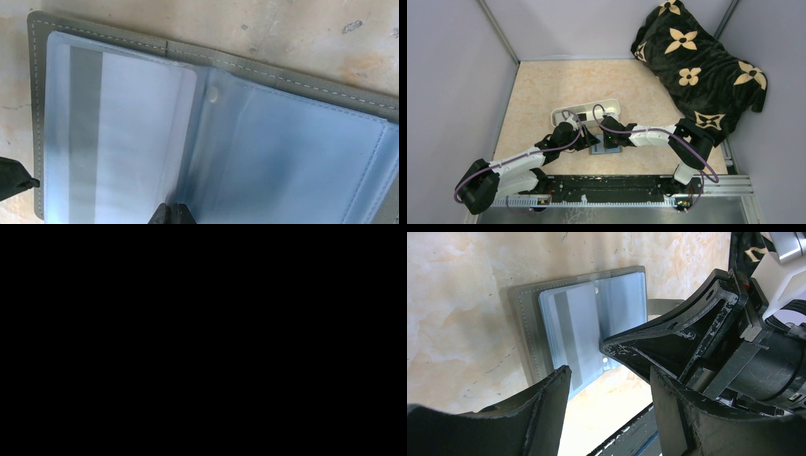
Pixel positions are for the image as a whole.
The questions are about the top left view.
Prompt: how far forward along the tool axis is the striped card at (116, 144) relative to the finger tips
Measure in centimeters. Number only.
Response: 2.0

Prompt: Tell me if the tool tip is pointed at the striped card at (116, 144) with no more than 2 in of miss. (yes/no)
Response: Yes.

